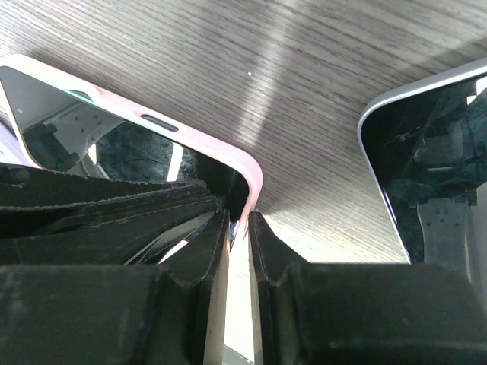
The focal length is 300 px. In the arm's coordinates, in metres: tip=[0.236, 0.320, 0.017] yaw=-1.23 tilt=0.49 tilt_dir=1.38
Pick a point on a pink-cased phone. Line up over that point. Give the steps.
Pink-cased phone: pixel (190, 137)
Going straight down, the gripper lands at: (239, 218)
Offset right in the picture ≈ -0.023 m
Offset up in the picture ≈ 0.041 m
Picture right, in the arm's axes = (cos(yaw), sin(yaw)) = (cos(-1.23), sin(-1.23)) = (0.334, -0.942)
Picture up, in the arm's axes = (-sin(yaw), cos(yaw)) = (0.942, 0.334)
Move = offset right × picture right + offset up × picture up = -0.023 × (0.334, -0.942) + 0.041 × (0.942, 0.334) = (0.031, 0.035) m
Goal = tip + move = (0.236, 0.320) + (0.031, 0.035) = (0.267, 0.355) m
Length of the move = √(0.031² + 0.035²) = 0.047 m
Lined up before moving (within 0.02 m)? 0.047 ≥ 0.02, so no
